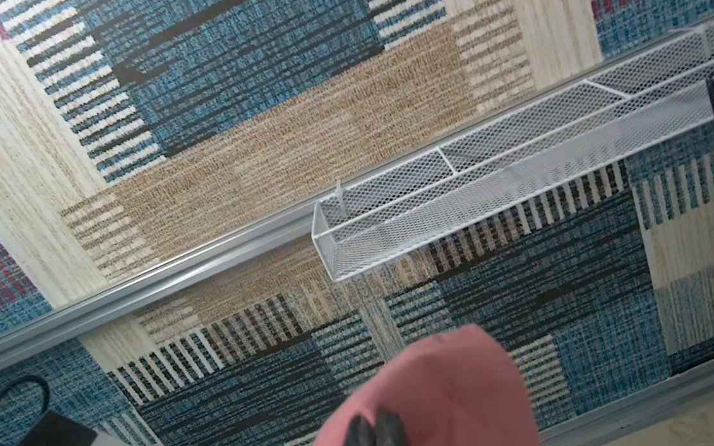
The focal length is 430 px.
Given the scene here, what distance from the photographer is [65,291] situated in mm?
525

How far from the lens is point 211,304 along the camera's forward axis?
542 mm

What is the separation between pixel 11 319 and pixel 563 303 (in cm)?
67.3

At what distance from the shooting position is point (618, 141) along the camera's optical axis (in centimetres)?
38.0

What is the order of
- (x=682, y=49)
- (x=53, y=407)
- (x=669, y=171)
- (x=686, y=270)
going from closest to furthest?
(x=682, y=49) < (x=669, y=171) < (x=686, y=270) < (x=53, y=407)

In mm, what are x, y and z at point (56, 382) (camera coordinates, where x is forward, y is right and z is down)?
(574, -376, 185)

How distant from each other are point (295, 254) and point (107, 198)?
0.21 meters

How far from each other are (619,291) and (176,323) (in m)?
0.56

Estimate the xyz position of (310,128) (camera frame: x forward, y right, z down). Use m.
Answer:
(0.461, -0.049, -0.096)

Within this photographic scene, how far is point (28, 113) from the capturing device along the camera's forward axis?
44.5cm

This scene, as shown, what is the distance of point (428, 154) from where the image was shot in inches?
17.41

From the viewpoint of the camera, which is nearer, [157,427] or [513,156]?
[513,156]

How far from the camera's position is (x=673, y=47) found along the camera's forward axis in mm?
409

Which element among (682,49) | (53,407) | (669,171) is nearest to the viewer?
(682,49)

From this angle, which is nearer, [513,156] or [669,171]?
[513,156]

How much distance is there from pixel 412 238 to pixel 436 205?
0.04 m

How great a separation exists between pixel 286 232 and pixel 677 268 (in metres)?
0.49

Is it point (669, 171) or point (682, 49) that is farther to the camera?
point (669, 171)

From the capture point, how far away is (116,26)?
415 mm

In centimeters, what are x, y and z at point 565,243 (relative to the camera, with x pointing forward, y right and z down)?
(52.4, 25.6, 2.3)

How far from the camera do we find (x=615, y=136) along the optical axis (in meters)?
0.38

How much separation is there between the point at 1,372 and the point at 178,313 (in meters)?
0.23

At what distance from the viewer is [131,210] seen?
49.0cm
